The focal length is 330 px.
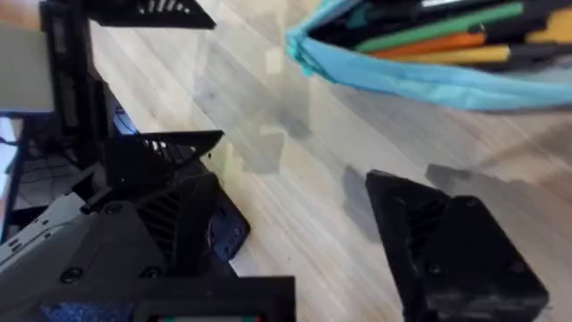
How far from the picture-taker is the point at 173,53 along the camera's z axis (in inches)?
19.68

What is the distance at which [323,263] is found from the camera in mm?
352

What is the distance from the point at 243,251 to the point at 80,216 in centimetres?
19.1

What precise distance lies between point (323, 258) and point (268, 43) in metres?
0.252

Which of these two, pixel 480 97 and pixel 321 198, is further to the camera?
pixel 321 198

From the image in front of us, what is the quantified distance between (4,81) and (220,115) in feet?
0.821

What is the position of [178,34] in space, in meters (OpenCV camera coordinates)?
(-0.167, -0.183, 0.489)

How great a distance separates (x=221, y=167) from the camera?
1.463 ft

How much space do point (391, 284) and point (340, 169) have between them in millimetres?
119

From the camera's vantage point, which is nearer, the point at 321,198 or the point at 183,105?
the point at 321,198

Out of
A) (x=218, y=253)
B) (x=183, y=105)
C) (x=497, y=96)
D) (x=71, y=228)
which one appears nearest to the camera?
(x=497, y=96)

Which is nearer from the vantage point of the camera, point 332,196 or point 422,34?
point 422,34

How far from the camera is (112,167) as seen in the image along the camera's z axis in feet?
0.863

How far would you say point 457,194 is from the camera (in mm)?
268

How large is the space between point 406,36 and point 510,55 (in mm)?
71

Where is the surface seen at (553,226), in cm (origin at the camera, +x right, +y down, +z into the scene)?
(18.7, 5.0, 23.2)

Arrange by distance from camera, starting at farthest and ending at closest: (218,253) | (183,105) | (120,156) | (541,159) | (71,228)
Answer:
1. (183,105)
2. (218,253)
3. (71,228)
4. (120,156)
5. (541,159)

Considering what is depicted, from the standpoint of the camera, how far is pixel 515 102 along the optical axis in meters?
0.186

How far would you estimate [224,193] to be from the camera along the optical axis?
44.1cm

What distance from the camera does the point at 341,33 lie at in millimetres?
280

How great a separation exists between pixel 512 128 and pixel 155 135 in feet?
0.937

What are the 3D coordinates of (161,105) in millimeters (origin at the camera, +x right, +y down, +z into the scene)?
(-208, -81, 528)

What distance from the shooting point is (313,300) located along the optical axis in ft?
1.189
